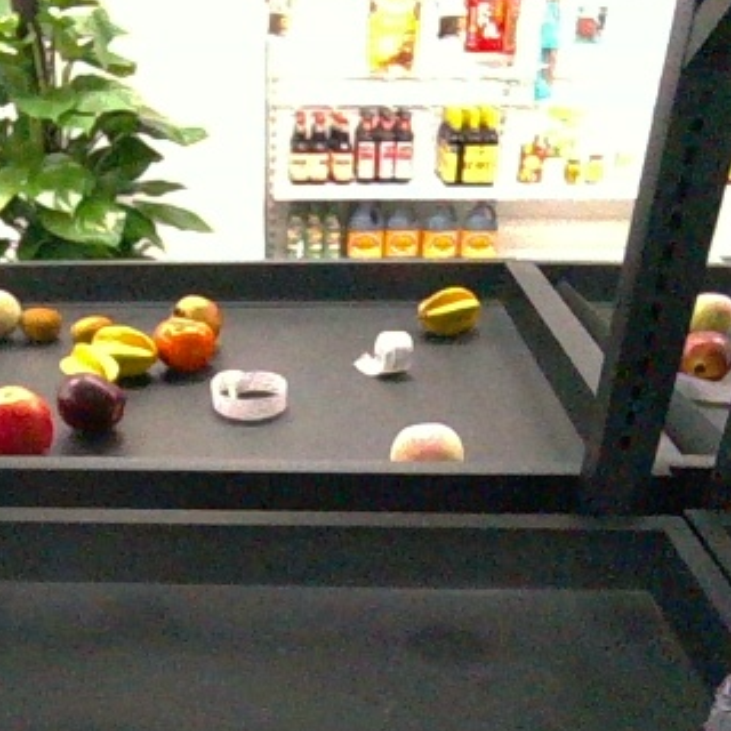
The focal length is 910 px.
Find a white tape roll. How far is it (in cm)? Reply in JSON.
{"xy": [245, 396], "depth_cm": 119.3}
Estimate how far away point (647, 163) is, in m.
0.727
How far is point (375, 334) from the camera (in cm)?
142.3
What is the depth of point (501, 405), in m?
1.194
